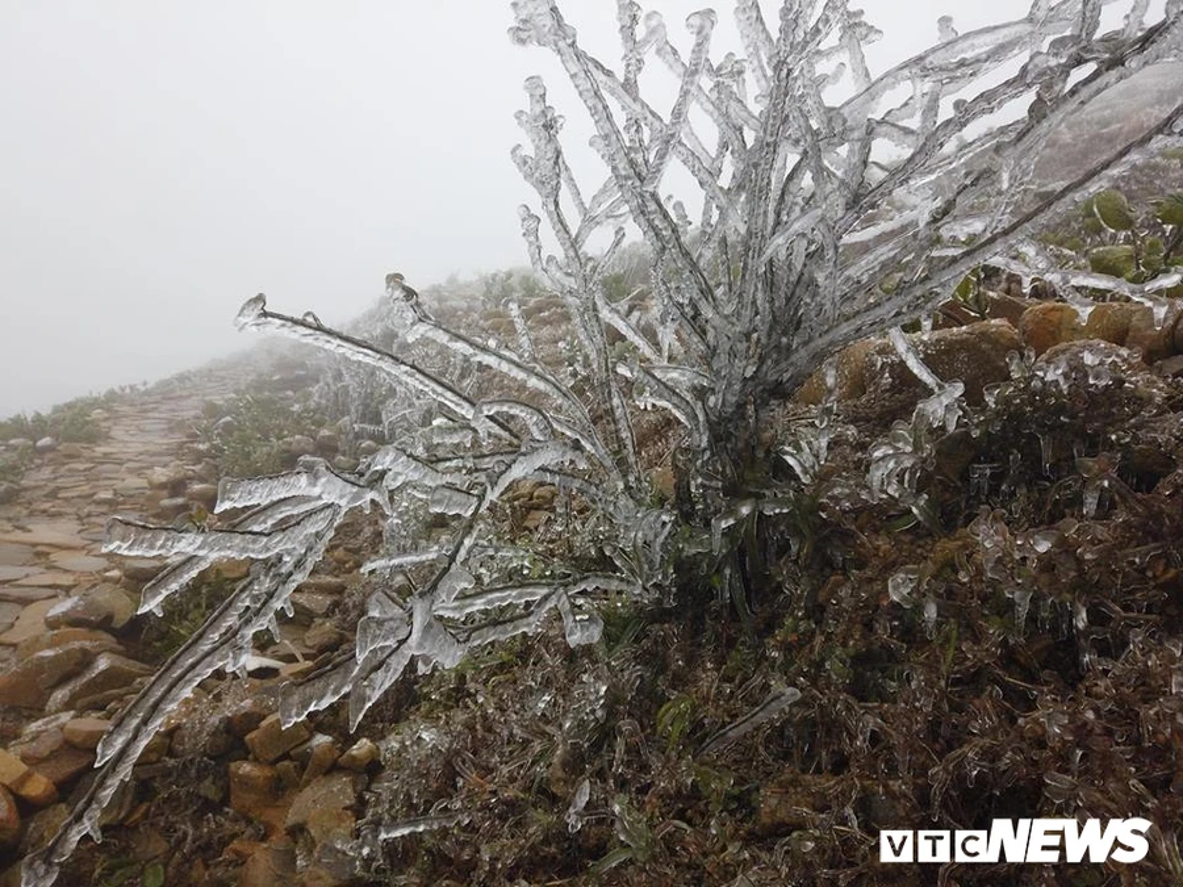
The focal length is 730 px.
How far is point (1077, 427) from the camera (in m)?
0.815
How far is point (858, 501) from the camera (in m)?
0.842
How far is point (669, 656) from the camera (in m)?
0.870
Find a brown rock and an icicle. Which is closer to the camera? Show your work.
Brown rock: pixel (97, 681), depth ≈ 128.2 cm
Icicle: pixel (752, 719), depth ≈ 74.1 cm
Comparison: 74.1 < 128.2
Closer to the camera: icicle
